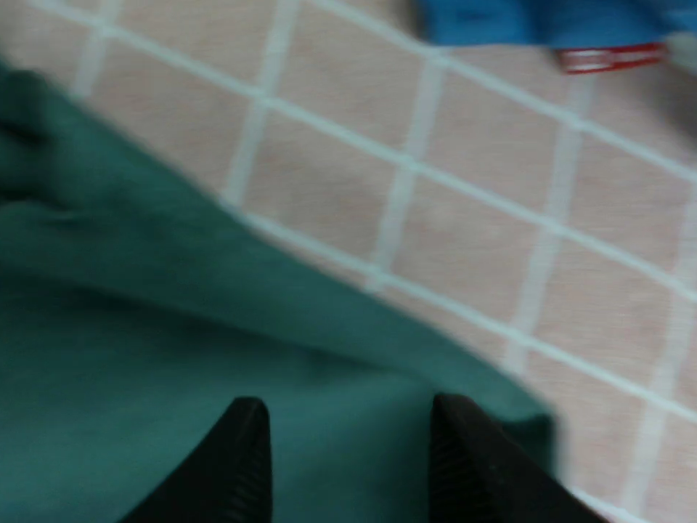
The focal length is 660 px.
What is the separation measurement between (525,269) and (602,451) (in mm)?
62

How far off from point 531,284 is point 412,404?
55mm

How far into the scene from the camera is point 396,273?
0.665ft

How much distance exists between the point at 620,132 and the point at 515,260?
0.058 metres

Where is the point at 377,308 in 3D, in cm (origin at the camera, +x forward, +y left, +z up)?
(19.6, -0.9, -1.4)

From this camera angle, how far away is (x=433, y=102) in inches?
8.29

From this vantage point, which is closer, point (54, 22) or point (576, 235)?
point (54, 22)

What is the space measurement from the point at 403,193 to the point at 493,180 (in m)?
0.030

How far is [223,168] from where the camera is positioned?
195 mm

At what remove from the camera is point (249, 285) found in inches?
7.37

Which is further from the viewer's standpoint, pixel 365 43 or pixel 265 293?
pixel 365 43

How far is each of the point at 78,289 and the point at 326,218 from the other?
0.242ft

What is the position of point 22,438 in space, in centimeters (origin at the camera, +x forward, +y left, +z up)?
(17.2, 8.6, -4.7)

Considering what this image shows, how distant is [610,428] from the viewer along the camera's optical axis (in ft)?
0.694

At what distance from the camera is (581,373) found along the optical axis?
0.211m

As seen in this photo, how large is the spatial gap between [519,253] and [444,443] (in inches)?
4.64

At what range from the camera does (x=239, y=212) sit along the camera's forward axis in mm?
194

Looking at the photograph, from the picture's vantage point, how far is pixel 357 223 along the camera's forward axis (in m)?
0.201

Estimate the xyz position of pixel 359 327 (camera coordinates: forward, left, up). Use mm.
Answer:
(193, -3, -20)

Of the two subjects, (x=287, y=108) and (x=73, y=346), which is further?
(x=287, y=108)

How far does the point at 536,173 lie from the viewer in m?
0.216
